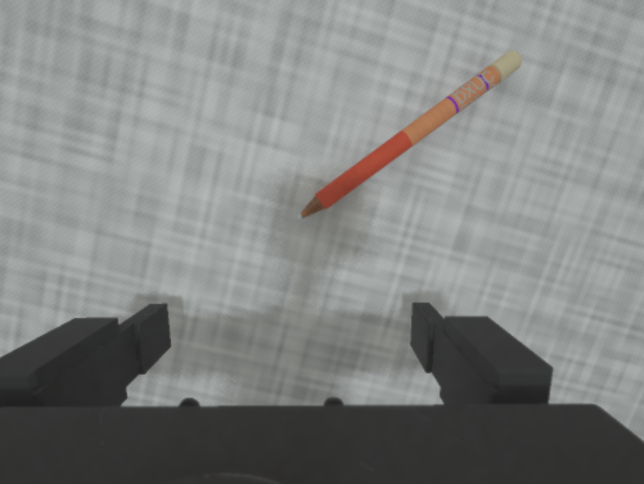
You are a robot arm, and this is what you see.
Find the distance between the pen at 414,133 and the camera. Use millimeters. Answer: 139 millimeters
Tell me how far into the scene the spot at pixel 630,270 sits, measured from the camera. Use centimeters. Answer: 16.3 centimeters
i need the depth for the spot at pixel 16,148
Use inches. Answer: 5.6 inches
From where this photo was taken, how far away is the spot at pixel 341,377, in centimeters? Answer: 16.7 centimeters
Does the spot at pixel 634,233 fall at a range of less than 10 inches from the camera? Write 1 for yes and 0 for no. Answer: 1
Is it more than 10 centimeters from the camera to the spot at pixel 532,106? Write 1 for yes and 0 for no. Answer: 1
